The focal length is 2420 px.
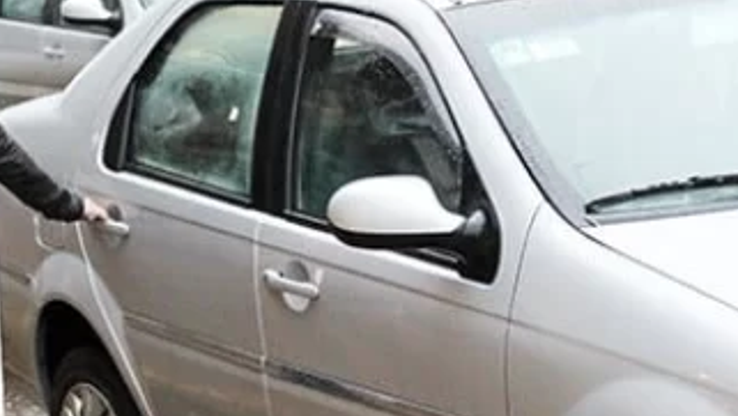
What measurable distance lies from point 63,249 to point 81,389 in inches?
15.8

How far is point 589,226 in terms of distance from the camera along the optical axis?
4.96 meters

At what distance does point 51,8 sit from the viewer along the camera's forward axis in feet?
48.5

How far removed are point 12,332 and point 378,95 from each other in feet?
6.08

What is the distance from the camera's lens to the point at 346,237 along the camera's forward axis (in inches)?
204

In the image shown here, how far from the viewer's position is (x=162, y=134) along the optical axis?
6466 mm

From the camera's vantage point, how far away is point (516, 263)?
501 centimetres

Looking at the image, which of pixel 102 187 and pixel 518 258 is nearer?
pixel 518 258

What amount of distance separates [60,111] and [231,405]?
1277 millimetres

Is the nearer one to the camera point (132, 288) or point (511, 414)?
point (511, 414)

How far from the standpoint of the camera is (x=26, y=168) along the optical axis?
6.18 metres

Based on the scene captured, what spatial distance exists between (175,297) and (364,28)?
36.1 inches

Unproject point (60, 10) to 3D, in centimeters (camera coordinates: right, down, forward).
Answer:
(-185, -119, 1450)

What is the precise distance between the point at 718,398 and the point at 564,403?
46 centimetres

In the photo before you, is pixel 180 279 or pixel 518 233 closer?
pixel 518 233

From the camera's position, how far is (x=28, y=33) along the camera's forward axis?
48.9 feet

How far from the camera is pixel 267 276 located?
18.8ft

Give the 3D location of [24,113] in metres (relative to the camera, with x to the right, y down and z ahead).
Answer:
(-1.02, -0.28, 7.14)

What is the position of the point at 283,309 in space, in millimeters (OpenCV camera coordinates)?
(-201, 239, 5706)

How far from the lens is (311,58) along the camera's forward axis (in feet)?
19.4

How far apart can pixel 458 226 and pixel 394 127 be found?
0.58 metres
